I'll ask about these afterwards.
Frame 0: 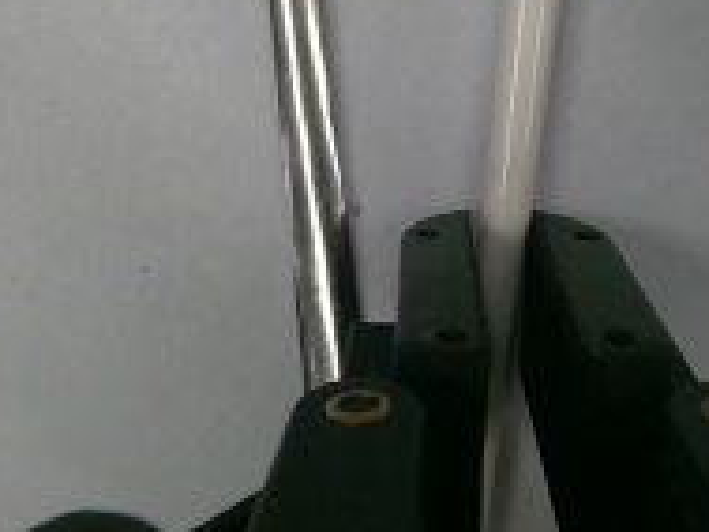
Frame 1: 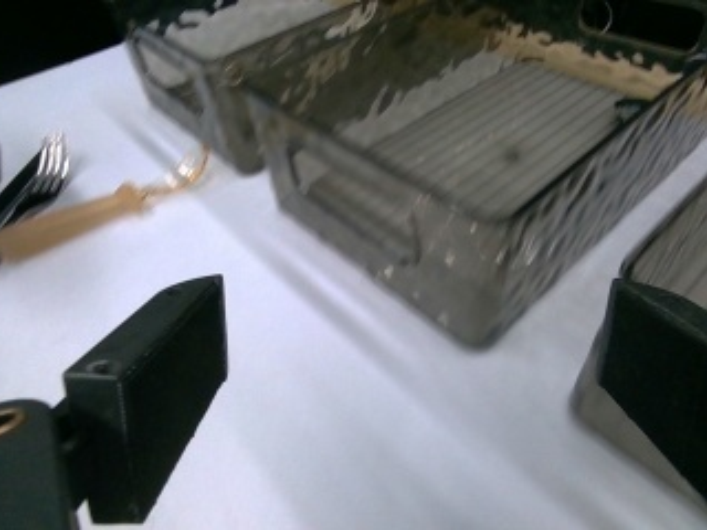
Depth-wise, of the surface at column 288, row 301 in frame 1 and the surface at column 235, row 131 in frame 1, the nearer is the surface at column 288, row 301 in frame 1.
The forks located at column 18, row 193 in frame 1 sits 31.3 centimeters from the camera.
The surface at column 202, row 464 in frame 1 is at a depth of 18.2 centimeters.
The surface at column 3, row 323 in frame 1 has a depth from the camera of 24.3 centimeters.
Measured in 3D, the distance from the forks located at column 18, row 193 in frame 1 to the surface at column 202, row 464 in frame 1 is 24.0 centimeters.
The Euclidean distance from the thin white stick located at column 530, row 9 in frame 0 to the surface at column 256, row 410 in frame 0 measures 6.3 centimeters.
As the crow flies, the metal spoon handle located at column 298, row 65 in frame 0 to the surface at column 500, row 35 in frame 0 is 2.6 centimeters.
